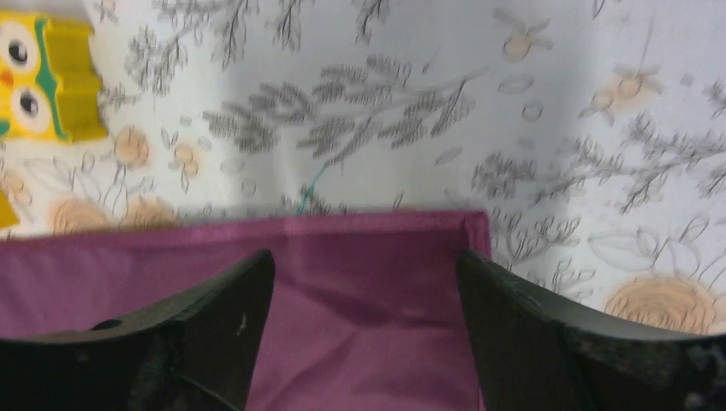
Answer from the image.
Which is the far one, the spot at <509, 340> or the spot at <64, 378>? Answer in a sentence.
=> The more distant is the spot at <509, 340>.
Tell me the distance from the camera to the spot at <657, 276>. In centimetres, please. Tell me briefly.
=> Depth: 14.2 cm.
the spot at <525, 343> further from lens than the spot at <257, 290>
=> no
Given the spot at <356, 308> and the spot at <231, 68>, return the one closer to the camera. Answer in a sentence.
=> The spot at <231, 68> sits closer.
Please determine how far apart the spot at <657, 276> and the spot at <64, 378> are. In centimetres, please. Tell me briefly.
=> 18.0 cm
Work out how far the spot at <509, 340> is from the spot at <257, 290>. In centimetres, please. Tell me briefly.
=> Looks like 8.0 cm.
